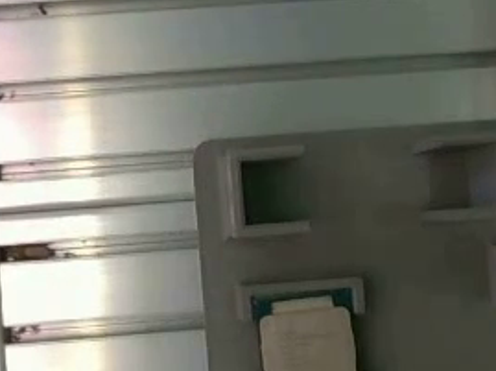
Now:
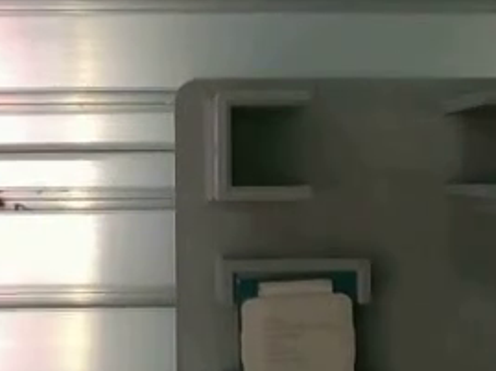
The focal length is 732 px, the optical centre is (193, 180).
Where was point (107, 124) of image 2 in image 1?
[135, 182]
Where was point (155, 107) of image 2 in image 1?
[174, 165]
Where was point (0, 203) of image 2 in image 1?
[52, 253]
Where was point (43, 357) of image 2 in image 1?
out of view
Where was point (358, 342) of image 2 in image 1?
[358, 347]
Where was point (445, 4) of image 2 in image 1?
[406, 65]
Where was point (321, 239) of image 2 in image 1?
[321, 263]
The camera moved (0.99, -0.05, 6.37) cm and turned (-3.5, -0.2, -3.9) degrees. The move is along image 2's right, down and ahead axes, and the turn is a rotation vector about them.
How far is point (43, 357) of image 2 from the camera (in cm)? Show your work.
In image 1: out of view, so can't triangulate
Estimated depth ≈ 29.6 cm
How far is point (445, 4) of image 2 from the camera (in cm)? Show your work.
In image 1: (406, 65)
Lens distortion: small
Without the rotation = (406, 65) rotated by (3.5, 0.2, 3.9) degrees = (420, 34)
Disparity in y = 34 - 4 = 30 px
Pixels from centre = 34 - 180 = -146 px
Depth = (focal length × move down - pixels from centre × move ahead) / disparity = (732 × (-0.05) - (-146) × 6.37) / 30 = (-36.6 - (-930.02)) / 30 = 893.42 / 30 = 29.8 cm
